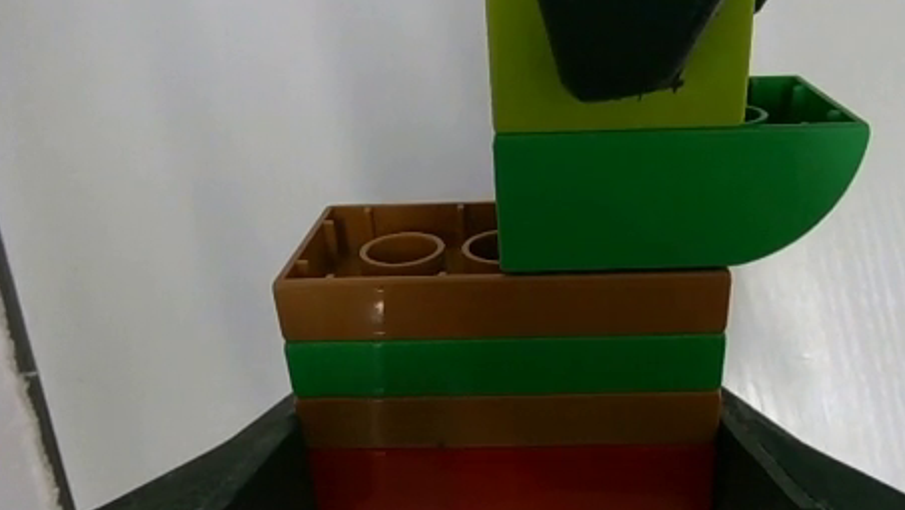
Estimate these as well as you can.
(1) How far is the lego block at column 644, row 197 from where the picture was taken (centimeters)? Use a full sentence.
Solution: Along the camera's viewing axis, the lego block at column 644, row 197 is 10.1 cm out.
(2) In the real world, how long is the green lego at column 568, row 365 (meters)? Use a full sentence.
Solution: Based on the photo, the length of the green lego at column 568, row 365 is estimated at 0.062 m.
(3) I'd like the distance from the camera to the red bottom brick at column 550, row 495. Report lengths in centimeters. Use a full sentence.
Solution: The estimated depth of the red bottom brick at column 550, row 495 from the camera is 12.3 cm.
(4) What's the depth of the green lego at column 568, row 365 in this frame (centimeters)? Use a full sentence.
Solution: The green lego at column 568, row 365 sits 11.2 cm from the camera.
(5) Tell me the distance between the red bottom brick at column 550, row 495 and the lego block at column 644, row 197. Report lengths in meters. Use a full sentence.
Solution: The direct distance between the red bottom brick at column 550, row 495 and the lego block at column 644, row 197 works out to 0.050 m.
